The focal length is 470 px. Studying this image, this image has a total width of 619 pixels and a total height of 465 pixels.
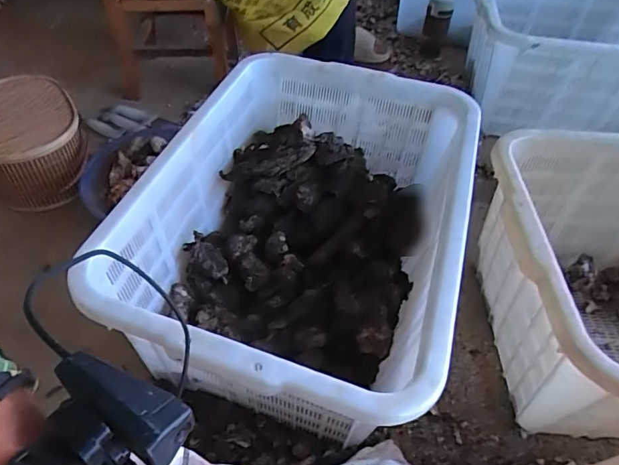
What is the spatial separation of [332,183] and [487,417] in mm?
453

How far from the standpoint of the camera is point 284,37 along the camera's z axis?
3.489 feet

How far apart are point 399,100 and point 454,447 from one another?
1.939 ft

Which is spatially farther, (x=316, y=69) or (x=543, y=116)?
(x=543, y=116)

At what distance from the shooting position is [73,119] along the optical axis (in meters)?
0.948

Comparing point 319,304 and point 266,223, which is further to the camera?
point 266,223

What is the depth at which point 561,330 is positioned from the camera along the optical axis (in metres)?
0.571

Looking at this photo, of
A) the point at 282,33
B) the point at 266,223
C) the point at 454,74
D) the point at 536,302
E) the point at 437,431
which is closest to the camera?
the point at 536,302

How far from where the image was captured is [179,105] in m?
1.228

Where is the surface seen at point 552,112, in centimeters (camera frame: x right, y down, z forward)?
(58.0, -28.9, 117.1)

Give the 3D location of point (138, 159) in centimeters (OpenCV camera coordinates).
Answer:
(-37.1, -15.8, 100.0)

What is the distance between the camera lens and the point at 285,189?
0.865 m

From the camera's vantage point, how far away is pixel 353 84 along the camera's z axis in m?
0.902

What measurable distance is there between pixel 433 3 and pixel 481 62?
0.296 m

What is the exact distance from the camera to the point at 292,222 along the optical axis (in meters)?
0.836

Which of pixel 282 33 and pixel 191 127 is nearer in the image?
pixel 191 127

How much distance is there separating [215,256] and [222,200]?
141 mm

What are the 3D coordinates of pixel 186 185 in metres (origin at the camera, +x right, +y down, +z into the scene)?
(-0.196, -0.075, 0.737)

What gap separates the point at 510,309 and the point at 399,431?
0.255m

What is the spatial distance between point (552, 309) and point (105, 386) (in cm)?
52.7

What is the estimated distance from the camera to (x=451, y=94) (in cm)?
81.7

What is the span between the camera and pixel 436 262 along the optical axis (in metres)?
0.665

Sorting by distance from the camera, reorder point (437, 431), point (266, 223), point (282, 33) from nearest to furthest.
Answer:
1. point (437, 431)
2. point (266, 223)
3. point (282, 33)
